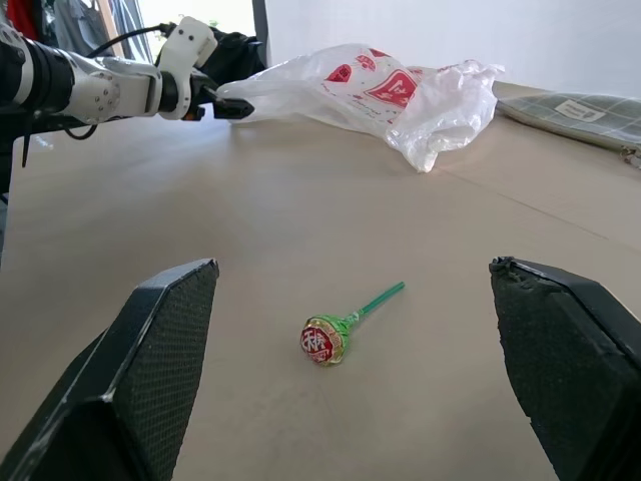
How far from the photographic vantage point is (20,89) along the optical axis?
0.313 metres

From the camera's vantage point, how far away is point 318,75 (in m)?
0.528

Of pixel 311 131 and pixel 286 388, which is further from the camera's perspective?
pixel 311 131

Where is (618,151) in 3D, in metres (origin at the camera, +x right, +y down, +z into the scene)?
(0.315, -0.093, 0.404)

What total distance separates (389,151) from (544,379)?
39.0cm

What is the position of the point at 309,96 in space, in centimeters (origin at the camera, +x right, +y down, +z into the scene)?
(-0.7, -19.7, 53.8)

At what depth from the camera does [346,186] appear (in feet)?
1.225

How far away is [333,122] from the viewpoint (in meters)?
0.528

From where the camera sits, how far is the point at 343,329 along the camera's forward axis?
0.200 m

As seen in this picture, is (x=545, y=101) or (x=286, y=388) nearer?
(x=286, y=388)

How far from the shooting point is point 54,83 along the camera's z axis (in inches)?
13.31

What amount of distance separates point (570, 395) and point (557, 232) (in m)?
0.254

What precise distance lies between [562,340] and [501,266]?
0.030 m

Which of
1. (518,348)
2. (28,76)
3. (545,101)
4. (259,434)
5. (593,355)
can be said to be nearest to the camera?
(593,355)

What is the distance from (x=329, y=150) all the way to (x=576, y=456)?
41.8 cm

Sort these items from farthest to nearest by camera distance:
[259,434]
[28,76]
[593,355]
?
[28,76] > [259,434] > [593,355]

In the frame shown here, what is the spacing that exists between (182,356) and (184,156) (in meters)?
0.441

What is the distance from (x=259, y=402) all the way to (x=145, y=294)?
125 mm

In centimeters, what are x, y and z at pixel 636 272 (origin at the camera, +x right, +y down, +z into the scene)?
(19.6, 1.9, 23.7)

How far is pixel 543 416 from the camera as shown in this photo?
0.074 m

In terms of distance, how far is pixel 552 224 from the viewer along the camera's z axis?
0.292 m

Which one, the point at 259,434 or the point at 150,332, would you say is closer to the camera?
the point at 150,332

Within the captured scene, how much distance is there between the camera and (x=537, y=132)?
473mm
